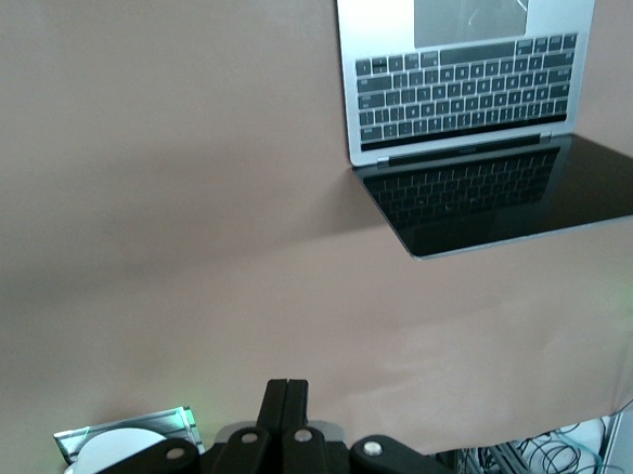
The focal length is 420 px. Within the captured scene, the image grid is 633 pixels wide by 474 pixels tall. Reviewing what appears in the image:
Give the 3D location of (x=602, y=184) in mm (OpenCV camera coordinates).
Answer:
(289, -53, 424)

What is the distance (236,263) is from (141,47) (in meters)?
0.267

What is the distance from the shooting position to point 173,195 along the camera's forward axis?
1.623 ft

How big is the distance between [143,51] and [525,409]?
2.739 feet

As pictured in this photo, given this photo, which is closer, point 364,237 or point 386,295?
point 364,237

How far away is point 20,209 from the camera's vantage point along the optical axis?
1.538 feet

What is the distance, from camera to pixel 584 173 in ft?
1.475

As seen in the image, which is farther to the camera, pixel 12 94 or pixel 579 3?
pixel 579 3

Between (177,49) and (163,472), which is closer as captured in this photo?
(163,472)

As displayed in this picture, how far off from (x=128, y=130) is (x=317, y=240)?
0.258m

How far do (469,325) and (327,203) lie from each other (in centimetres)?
31.7

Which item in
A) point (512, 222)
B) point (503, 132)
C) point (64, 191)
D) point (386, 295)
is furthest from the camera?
point (386, 295)

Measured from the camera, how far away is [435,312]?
63.7 centimetres

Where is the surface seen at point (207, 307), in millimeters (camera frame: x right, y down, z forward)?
(-147, 96, 563)

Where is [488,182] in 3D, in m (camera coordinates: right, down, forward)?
(0.186, -0.059, 0.457)

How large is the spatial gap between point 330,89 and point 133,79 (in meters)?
0.211

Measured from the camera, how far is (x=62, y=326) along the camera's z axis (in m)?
0.535

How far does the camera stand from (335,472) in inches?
4.16

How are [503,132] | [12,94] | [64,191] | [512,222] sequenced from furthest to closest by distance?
[503,132], [64,191], [12,94], [512,222]

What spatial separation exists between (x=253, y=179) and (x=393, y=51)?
0.216 meters

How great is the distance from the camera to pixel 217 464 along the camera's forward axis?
10.1 centimetres

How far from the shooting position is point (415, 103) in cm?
49.9

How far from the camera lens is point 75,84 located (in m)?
0.431
